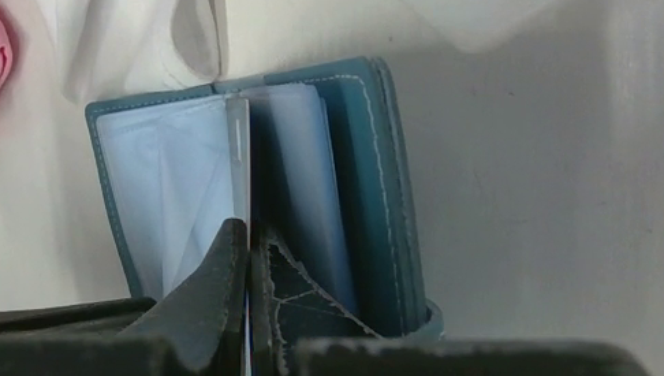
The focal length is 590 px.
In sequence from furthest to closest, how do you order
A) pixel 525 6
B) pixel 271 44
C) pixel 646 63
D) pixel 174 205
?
1. pixel 174 205
2. pixel 271 44
3. pixel 646 63
4. pixel 525 6

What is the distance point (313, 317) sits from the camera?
0.09 meters

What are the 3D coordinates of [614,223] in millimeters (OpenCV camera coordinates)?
(55, 7, 125)

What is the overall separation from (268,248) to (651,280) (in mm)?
75

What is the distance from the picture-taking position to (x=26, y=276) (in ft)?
0.89

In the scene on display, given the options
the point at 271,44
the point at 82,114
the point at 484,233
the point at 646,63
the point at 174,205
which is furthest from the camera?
the point at 82,114

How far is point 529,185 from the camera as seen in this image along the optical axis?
13.2 cm

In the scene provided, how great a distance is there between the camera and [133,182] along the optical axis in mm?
193

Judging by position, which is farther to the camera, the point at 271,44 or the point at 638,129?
the point at 271,44

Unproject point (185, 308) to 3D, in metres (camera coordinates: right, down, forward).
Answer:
(-0.022, 0.018, 0.087)

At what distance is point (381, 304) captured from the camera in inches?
5.89

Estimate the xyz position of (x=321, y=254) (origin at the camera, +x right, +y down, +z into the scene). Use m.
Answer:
(-0.003, 0.016, 0.148)

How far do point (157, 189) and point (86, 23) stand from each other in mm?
58

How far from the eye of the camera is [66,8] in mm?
175

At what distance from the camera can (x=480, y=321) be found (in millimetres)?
146

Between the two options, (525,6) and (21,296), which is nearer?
(525,6)

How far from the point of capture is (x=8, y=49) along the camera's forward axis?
226 mm

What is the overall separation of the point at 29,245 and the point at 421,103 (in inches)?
8.21

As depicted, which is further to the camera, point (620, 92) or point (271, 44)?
point (271, 44)

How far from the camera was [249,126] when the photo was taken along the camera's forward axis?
156 millimetres

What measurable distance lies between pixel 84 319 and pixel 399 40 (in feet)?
0.44

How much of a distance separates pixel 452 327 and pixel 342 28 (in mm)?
79

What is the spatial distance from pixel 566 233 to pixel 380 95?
0.160ft
